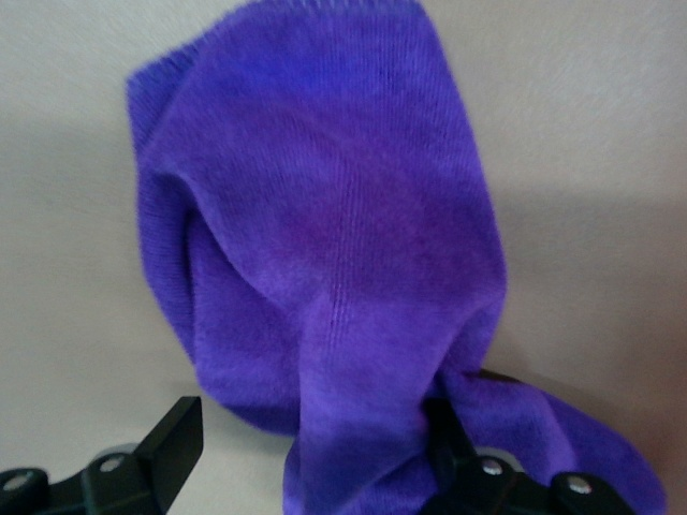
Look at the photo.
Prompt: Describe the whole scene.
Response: A crumpled piece of purple knitted fabric lies on a plain, light-coloured surface. Two black gripper fingers with metal screws reach in from the bottom edge, and the right one is against the fabric. Soft shadows fall across the surface, mostly on the right.

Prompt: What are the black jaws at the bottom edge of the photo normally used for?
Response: Gripping and holding objects

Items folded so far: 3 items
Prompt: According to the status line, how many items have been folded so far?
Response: 3 items

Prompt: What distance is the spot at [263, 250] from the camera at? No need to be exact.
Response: About 0.11 m.

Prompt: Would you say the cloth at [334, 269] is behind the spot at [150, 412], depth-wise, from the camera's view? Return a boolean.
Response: False

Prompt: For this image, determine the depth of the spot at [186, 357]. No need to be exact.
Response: About 0.15 m.

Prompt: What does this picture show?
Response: It shows a crumpled purple fabric item on a pale surface, with the black fingers of a gripper at the bottom.

